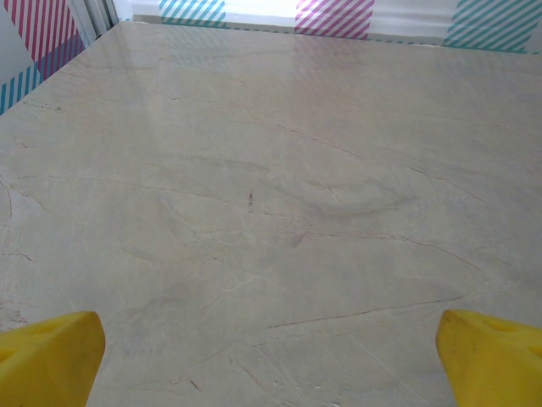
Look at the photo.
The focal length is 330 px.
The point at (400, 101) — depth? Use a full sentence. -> Seen from the camera, the point at (400, 101) lies at a depth of 28.6 cm.
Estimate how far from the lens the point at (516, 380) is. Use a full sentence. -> The z-distance from the camera to the point at (516, 380) is 6.6 cm.
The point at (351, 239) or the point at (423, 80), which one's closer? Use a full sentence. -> Of the point at (423, 80) and the point at (351, 239), the camera is closer to the point at (351, 239).
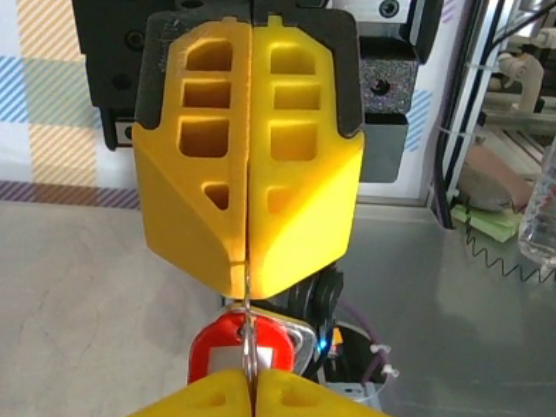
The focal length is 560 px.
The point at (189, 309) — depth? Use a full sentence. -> Seen from the camera, the point at (189, 309) lies at a depth of 55.8 cm.
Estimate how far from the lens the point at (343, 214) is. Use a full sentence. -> The z-distance from the camera to the point at (343, 214) is 12.4 cm.
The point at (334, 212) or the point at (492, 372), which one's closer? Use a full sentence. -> Of the point at (492, 372) and the point at (334, 212), the camera is closer to the point at (334, 212).
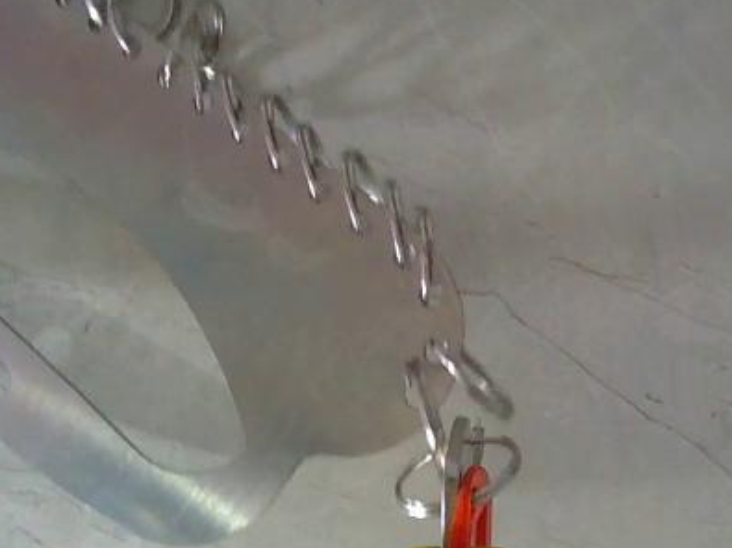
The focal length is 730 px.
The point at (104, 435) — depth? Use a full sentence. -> Seen from the camera, the point at (104, 435) lies at a depth of 16.5 cm.
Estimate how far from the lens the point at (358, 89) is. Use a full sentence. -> The z-distance from the camera to the point at (358, 89) is 16.4 cm.
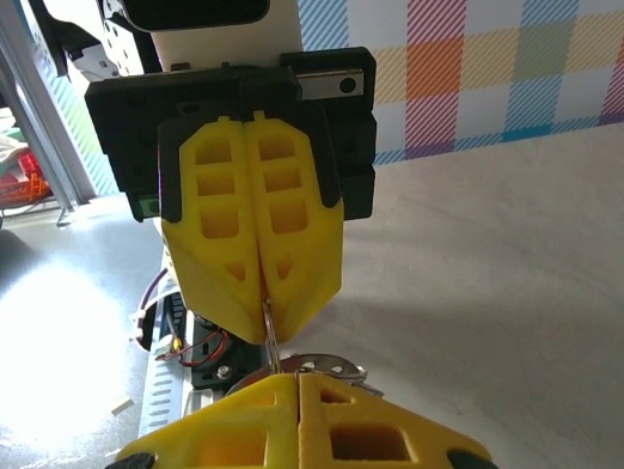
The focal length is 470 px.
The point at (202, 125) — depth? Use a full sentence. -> Seen from the camera, the point at (202, 125) lies at a depth of 14.1 cm.
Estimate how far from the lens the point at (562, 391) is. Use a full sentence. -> The z-distance from the camera to the point at (562, 391) is 42.2 cm.
